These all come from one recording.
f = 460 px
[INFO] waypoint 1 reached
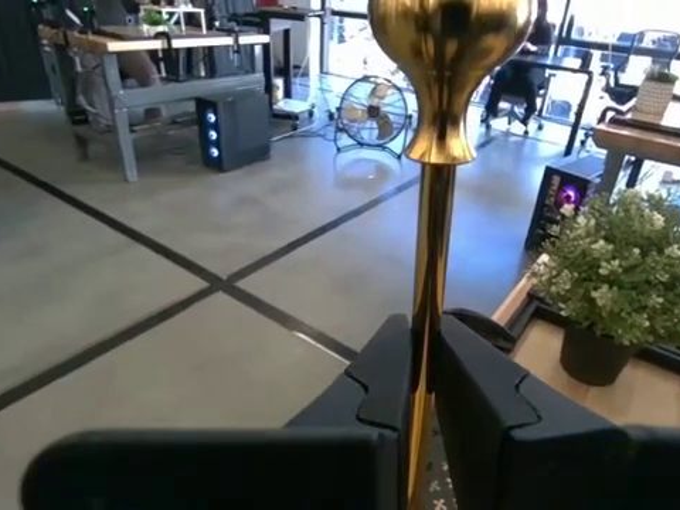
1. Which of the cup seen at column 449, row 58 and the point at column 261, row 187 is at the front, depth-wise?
The cup seen at column 449, row 58.
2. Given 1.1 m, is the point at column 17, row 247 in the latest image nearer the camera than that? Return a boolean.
False
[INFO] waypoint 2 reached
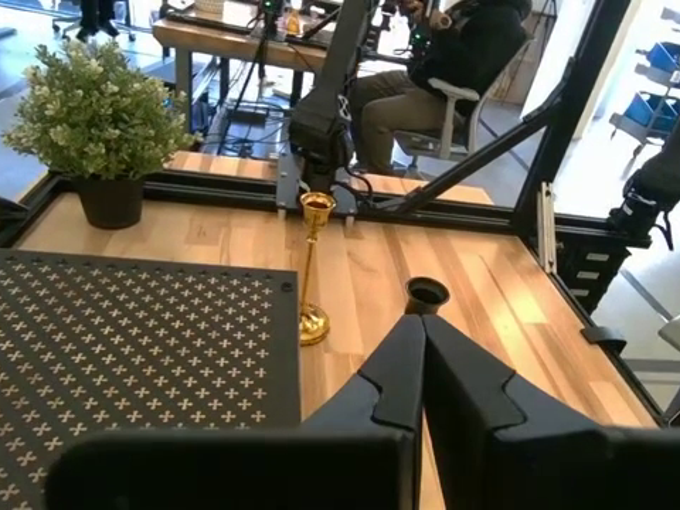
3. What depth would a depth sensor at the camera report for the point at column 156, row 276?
0.37 m.
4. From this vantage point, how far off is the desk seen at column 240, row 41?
1.80 m.
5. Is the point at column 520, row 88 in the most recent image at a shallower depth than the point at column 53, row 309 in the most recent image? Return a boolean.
False
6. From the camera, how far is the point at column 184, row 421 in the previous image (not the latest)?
1.56 m.
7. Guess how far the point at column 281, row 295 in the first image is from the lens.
2.23 m.
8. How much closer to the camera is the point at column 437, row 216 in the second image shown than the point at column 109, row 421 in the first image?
0.75 m.
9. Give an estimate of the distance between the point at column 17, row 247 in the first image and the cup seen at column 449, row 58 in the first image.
3.01 m.
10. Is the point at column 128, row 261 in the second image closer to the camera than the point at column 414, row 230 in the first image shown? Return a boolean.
True
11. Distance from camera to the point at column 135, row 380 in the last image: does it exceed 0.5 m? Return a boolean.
False
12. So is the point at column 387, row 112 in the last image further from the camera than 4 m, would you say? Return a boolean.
False
